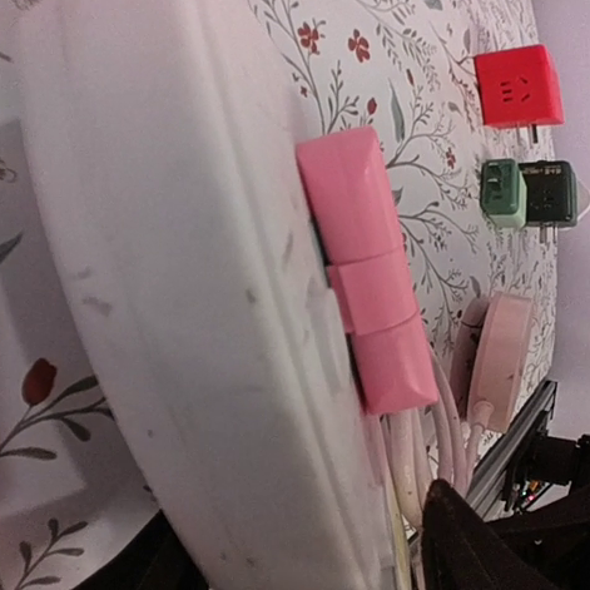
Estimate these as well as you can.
Q1. If the camera had to face the red cube at (517, 79) squarely, which way would it rotate, right or left? Answer in JSON.
A1. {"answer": "right"}

Q2. From the camera's view, is it untrue that the red cube at (517, 79) is not to the left of the pink plug at (346, 182)? Answer in JSON.
A2. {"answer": "no"}

Q3. Suppose a cable pulls the red cube at (517, 79) and the pink plug at (346, 182) toward the lens at the same speed. Does the pink plug at (346, 182) arrive first? Answer in JSON.
A3. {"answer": "yes"}

